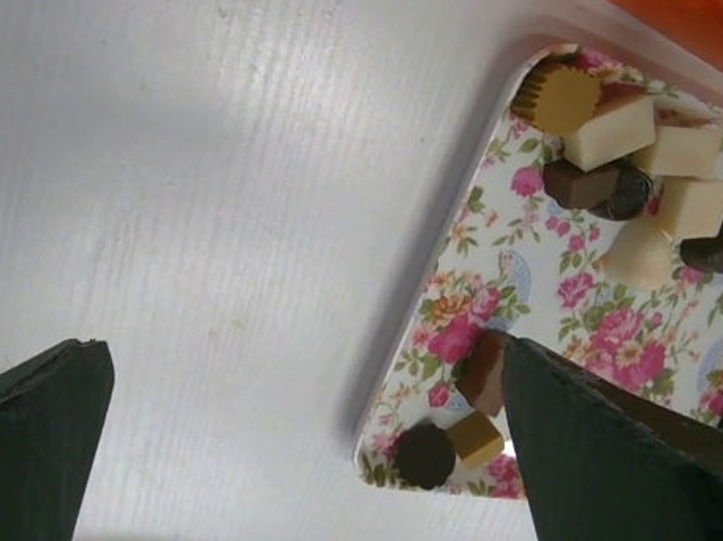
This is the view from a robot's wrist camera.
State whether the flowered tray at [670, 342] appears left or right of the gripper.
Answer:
right
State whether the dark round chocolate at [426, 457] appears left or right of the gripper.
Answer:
right
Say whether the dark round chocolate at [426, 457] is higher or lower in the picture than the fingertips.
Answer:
lower
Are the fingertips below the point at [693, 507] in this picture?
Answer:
no
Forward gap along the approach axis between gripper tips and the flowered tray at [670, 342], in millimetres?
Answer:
~121 millimetres
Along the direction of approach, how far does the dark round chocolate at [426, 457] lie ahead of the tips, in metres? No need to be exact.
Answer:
~0.06 metres
